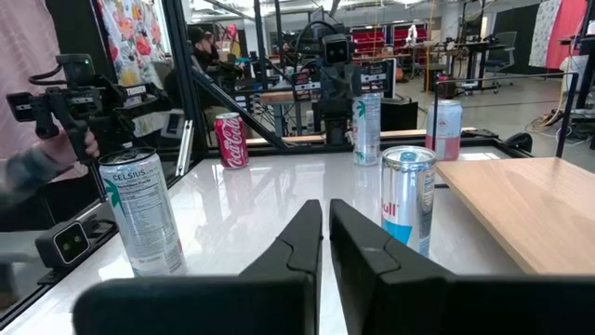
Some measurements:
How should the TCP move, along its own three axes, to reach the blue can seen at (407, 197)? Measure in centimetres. The hand-frame displacement from the fingertips to the blue can seen at (407, 197) is 9.8 cm right, 7.3 cm down and 16.8 cm forward.
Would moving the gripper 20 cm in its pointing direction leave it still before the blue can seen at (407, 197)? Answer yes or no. No.
